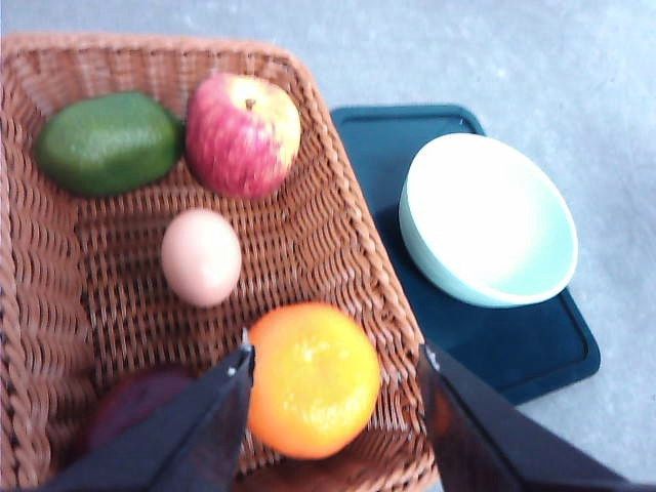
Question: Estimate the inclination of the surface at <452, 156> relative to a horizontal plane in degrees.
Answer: 61°

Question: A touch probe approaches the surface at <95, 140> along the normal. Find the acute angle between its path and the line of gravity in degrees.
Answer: 30°

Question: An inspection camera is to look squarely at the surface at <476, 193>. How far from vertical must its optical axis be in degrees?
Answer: 44°

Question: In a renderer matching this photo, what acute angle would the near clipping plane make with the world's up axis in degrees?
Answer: 57°

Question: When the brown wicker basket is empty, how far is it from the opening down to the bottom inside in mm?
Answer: 55 mm

